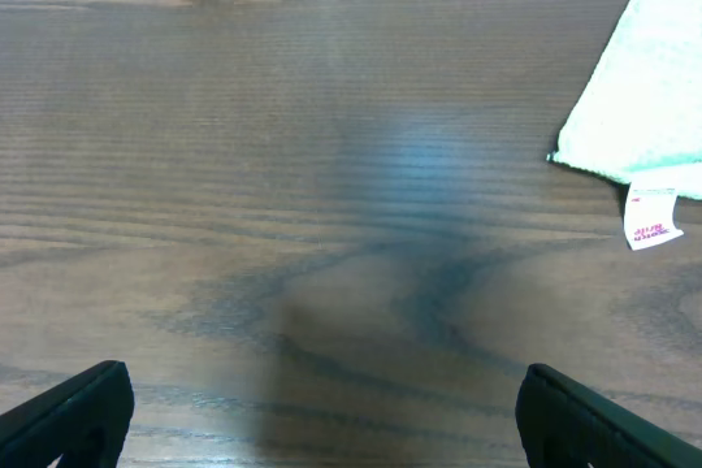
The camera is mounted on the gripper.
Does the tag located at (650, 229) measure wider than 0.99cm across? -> Yes.
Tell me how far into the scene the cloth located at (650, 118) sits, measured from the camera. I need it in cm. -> Approximately 23.4cm.
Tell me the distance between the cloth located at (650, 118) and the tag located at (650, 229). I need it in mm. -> Approximately 70mm.
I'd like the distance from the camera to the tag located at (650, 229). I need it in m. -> Approximately 0.208m.
